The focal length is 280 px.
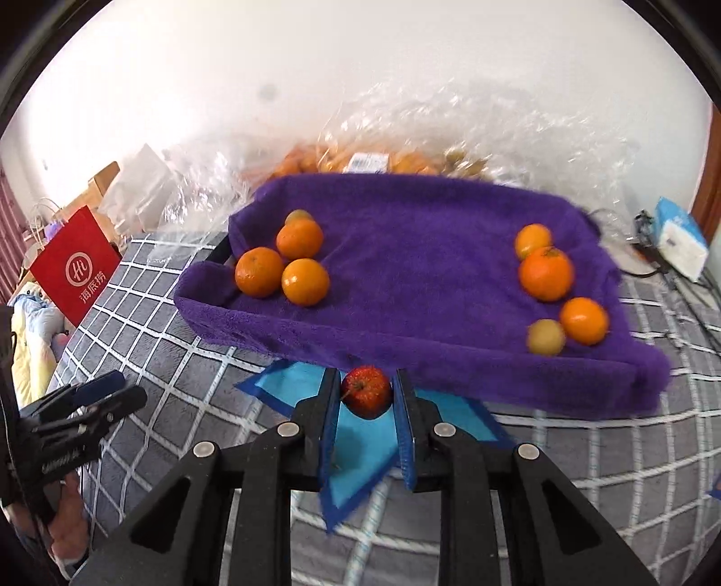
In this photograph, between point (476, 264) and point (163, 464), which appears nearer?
point (163, 464)

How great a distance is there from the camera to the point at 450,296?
7.69 inches

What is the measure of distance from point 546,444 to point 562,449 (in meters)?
0.012

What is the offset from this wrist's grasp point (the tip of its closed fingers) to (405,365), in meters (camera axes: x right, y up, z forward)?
(0.020, 0.006, 0.013)

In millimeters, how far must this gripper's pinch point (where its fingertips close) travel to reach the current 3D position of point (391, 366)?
21

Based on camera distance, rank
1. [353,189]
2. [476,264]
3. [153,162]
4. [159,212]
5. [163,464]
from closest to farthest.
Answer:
[163,464] → [476,264] → [353,189] → [153,162] → [159,212]

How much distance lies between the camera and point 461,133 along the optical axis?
303mm

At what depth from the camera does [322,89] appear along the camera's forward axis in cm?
34.2

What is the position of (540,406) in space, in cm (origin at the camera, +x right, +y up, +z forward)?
(10.4, -5.9, 13.4)

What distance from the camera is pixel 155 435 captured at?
0.141 meters

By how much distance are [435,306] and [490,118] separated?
0.950 ft

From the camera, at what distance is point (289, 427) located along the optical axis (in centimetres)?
7.9

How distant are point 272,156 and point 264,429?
1.162 ft

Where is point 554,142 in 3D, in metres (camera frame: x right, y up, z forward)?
(0.240, 0.210, 0.247)

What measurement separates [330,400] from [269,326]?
7.6 cm

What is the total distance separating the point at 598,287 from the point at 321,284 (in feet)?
0.692

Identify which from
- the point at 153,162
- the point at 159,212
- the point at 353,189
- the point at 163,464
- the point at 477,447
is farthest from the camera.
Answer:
the point at 159,212

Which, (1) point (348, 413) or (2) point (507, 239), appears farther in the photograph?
(2) point (507, 239)

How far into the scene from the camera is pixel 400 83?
10.50 inches

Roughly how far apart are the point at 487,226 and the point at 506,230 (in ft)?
0.065

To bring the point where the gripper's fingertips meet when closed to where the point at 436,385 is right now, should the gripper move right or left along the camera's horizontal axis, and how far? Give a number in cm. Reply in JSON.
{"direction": "right", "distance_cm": 3.9}

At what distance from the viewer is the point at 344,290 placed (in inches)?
8.20

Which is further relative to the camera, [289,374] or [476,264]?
[476,264]

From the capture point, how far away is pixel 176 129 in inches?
17.23

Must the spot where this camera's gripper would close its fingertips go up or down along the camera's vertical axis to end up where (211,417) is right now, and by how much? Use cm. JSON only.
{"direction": "down", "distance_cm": 3.6}

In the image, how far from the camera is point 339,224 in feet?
0.889

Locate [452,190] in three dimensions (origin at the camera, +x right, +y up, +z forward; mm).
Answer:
(89, 120, 260)
